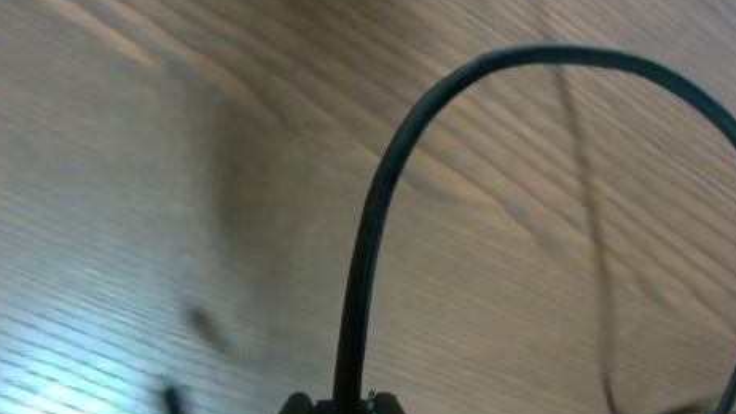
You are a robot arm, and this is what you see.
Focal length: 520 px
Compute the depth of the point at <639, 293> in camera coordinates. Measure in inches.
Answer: 13.0 in
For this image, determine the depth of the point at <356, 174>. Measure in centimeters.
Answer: 26.8 cm
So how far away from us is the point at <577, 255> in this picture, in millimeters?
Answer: 314 mm
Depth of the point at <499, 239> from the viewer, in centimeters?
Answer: 29.6 cm
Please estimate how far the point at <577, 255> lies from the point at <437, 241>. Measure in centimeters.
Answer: 9.4 cm
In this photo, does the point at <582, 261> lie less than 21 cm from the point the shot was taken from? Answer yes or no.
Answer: no
